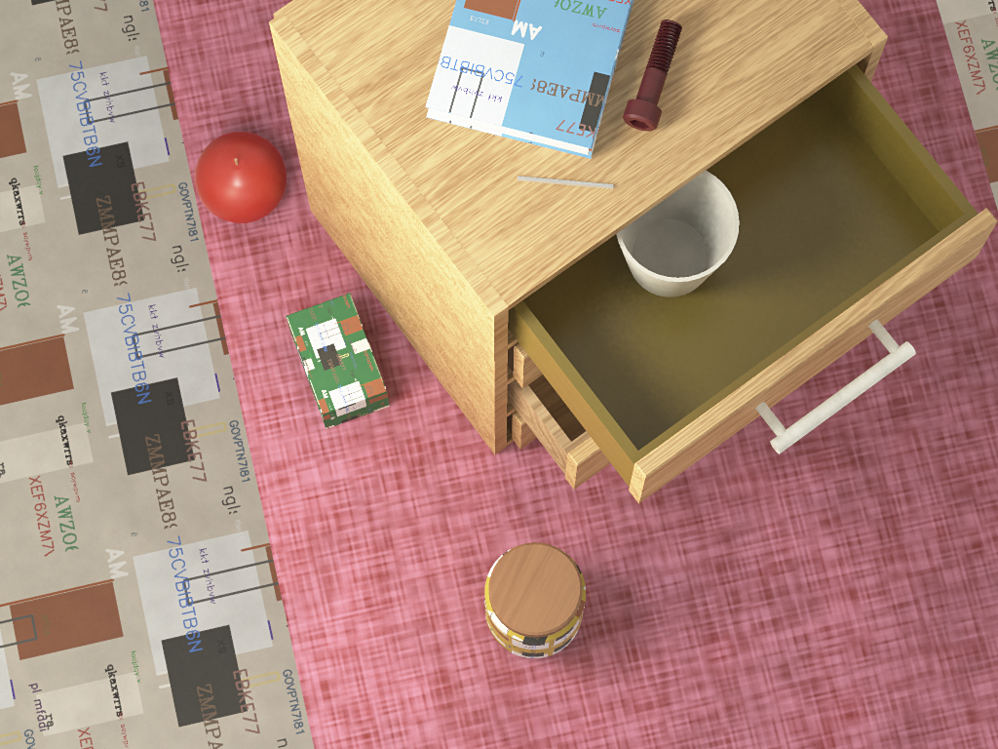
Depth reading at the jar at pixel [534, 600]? 6.8 ft
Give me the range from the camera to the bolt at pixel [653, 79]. 6.0 ft
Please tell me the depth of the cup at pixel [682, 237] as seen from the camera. 6.3 ft
